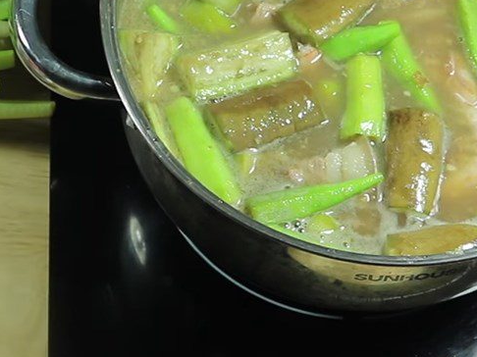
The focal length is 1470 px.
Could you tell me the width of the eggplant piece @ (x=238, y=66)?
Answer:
About 1.0 inches across.
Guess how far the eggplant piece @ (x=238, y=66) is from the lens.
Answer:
Somewhere near 27.3 inches.
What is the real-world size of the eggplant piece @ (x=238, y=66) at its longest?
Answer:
It's about 2.1 inches long.
